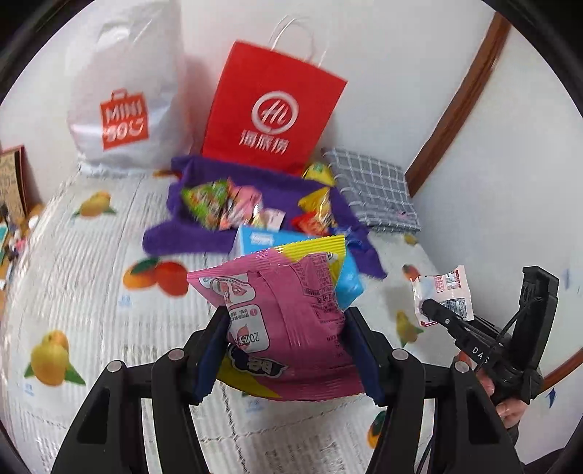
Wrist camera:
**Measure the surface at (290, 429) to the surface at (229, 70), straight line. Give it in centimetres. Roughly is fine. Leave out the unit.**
49

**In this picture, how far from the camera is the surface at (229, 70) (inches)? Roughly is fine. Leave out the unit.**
11

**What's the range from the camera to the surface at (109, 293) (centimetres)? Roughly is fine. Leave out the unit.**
19

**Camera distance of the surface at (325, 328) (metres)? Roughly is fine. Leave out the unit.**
0.09

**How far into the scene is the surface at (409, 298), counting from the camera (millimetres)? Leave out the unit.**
388

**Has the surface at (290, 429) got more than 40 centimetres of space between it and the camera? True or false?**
False

